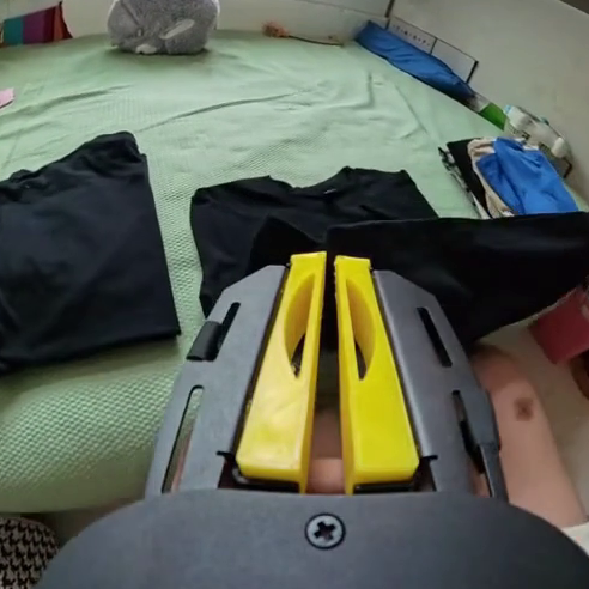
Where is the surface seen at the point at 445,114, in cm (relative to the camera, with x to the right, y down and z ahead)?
(58.4, -70.8, 111.9)

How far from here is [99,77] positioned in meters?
0.878

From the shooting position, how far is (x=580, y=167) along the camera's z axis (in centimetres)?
102.5

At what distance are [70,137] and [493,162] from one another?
997 mm

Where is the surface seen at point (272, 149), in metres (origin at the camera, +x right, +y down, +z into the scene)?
(-0.055, -0.329, 0.725)

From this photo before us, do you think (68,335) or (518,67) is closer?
(68,335)

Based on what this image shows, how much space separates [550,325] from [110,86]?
182.1 centimetres

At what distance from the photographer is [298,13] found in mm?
1434

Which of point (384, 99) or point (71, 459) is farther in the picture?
point (384, 99)

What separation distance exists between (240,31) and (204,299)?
163.6 cm

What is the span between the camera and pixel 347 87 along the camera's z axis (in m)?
1.086

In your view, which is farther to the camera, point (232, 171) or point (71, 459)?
point (232, 171)

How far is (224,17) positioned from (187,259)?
157.9cm

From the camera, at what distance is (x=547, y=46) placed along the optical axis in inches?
36.81

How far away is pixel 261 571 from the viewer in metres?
0.045

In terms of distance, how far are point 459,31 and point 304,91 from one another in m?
1.084

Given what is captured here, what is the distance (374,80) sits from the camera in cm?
119.7

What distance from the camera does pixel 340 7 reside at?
1472 millimetres

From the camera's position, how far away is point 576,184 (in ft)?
3.492

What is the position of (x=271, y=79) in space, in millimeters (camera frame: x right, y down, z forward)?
(-97, -743, 1032)

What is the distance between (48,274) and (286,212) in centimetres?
40.5

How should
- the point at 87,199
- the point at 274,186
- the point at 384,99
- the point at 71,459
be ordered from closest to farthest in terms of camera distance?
1. the point at 71,459
2. the point at 87,199
3. the point at 274,186
4. the point at 384,99

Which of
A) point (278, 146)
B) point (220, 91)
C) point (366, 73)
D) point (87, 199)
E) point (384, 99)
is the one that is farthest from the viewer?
point (366, 73)
